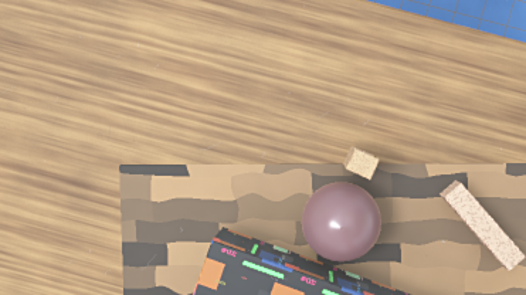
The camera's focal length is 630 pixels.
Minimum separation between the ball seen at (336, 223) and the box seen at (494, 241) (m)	0.05
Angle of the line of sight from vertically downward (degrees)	6
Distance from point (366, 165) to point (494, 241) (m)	0.11
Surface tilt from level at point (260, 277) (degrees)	0
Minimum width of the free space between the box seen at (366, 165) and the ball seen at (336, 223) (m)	0.01
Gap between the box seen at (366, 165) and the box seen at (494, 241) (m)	0.06
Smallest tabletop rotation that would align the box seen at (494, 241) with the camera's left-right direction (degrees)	48
